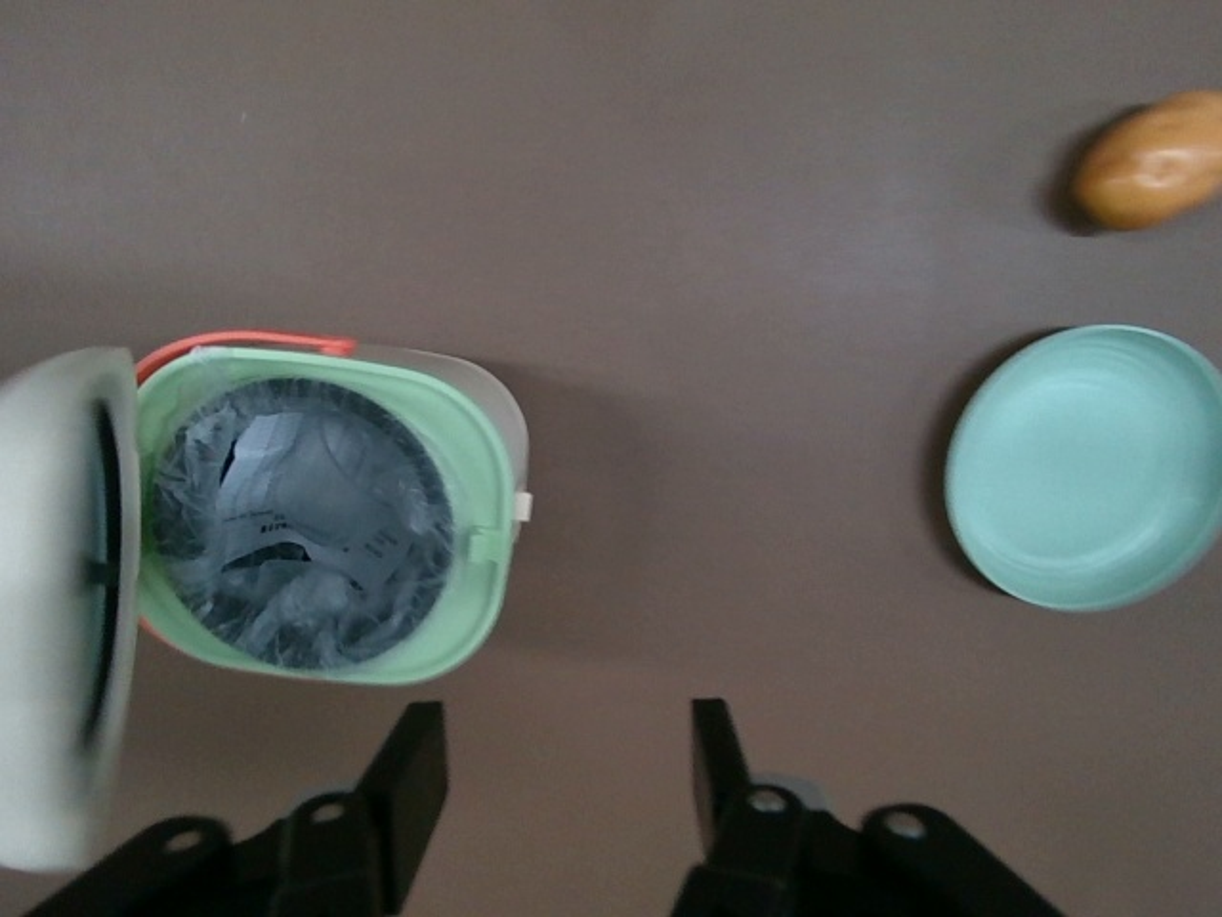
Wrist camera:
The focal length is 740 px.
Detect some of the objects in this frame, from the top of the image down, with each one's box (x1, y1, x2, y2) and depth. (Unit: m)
brown potato: [1073, 90, 1222, 229]; 0.429 m
turquoise plate: [945, 325, 1222, 611]; 0.512 m
green and white bin: [0, 332, 531, 869]; 0.249 m

